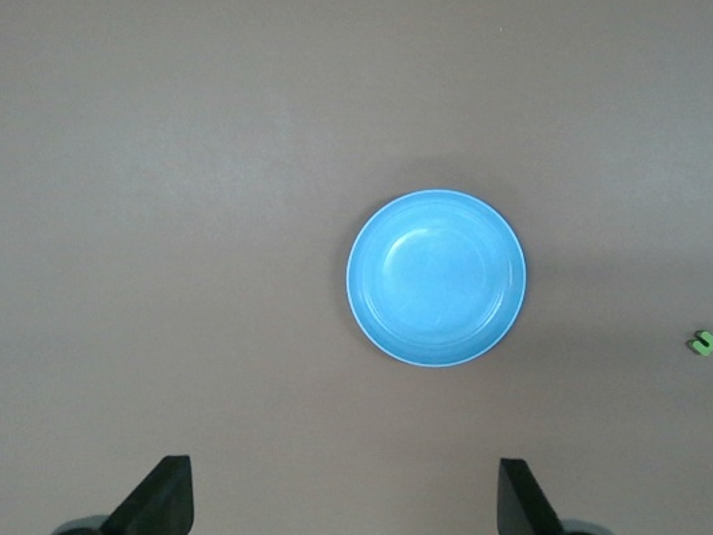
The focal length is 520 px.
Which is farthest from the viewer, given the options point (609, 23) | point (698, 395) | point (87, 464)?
point (87, 464)

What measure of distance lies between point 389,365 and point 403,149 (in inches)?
9.93

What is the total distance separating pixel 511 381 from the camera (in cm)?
60.7

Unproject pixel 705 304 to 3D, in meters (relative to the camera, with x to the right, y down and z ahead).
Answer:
(0.408, 0.043, 0.583)

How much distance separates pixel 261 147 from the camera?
1.959ft

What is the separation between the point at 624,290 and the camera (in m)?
0.588

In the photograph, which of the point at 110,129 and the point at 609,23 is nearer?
the point at 609,23

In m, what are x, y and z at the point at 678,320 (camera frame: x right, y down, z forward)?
(0.378, 0.062, 0.587)

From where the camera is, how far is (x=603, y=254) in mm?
585

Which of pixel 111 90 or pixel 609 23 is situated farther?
pixel 111 90

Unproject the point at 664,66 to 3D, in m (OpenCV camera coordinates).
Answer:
(0.336, -0.220, 0.559)

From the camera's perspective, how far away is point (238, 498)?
64.6 centimetres

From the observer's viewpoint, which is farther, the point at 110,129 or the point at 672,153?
the point at 110,129

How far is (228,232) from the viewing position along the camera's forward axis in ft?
2.003

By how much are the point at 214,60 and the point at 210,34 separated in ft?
0.093

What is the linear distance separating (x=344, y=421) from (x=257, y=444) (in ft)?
0.370

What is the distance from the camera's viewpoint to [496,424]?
61.4cm

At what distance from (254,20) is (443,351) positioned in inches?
16.66

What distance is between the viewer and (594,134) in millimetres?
572

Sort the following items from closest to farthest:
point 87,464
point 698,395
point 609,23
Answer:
1. point 609,23
2. point 698,395
3. point 87,464

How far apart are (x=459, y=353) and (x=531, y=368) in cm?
9.4

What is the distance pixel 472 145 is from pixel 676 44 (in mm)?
242

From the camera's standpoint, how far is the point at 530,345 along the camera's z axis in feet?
1.970
